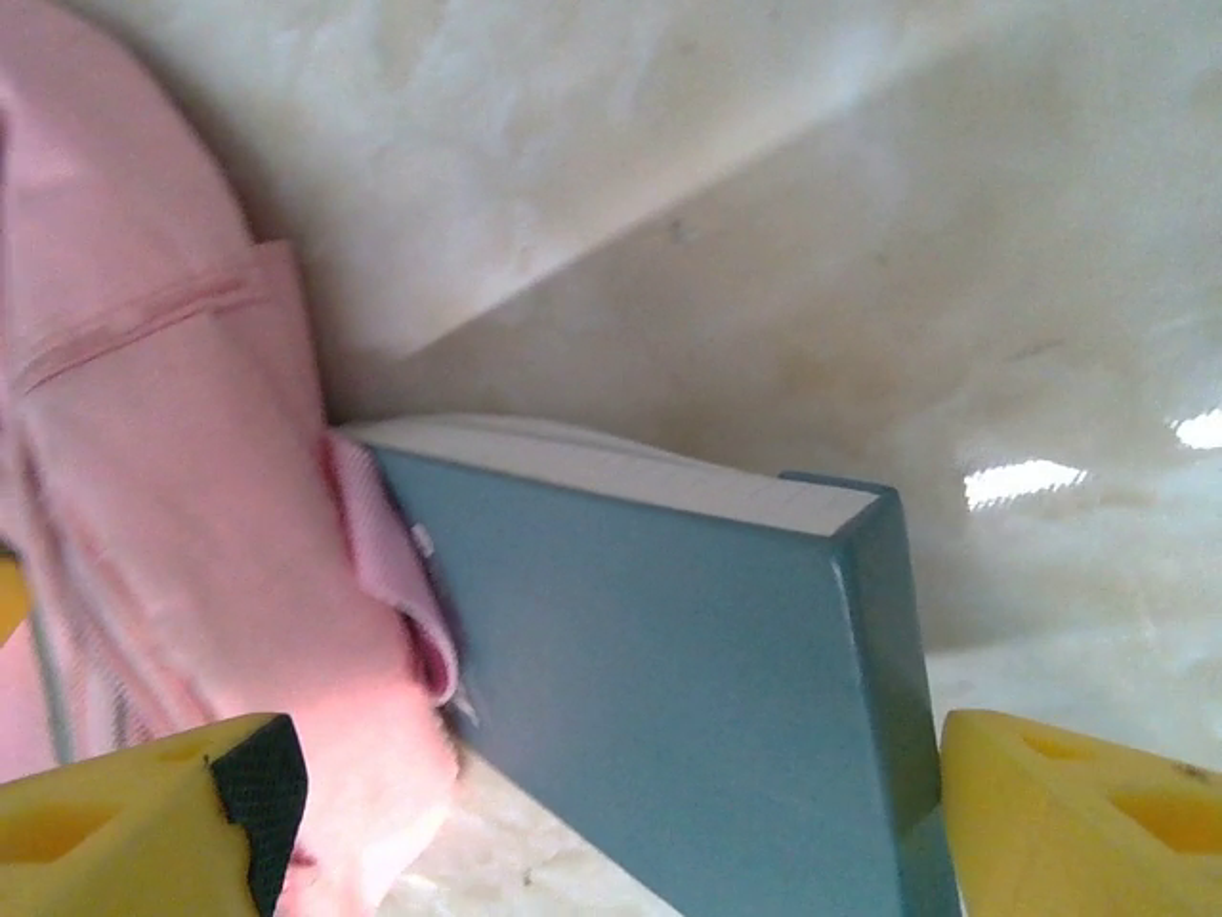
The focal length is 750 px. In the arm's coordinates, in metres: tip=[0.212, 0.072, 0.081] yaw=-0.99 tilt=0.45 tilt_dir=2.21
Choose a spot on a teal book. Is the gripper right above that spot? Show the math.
Teal book: at (667, 650)
Going straight down, the gripper lands at: (673, 655)
Error right in the image: about -0.001 m
Error up in the image: about 0.000 m
Image right, in the arm's axes = (cos(yaw), sin(yaw)) = (cos(-0.99), sin(-0.99)) = (0.549, -0.836)
Image up, in the arm's axes = (-sin(yaw), cos(yaw)) = (0.836, 0.549)
Move = error right * image right + error up * image up = -0.001 * (0.549, -0.836) + 0.000 * (0.836, 0.549) = (-0.001, 0.001) m
New position = tip + move = (0.212, 0.072) + (-0.001, 0.001) = (0.211, 0.073) m
Length of the move = sqrt((-0.001)^2 + 0.001^2) = 0.001 m
Lined up (within 0.02 m)? 0.001 < 0.02, so yes
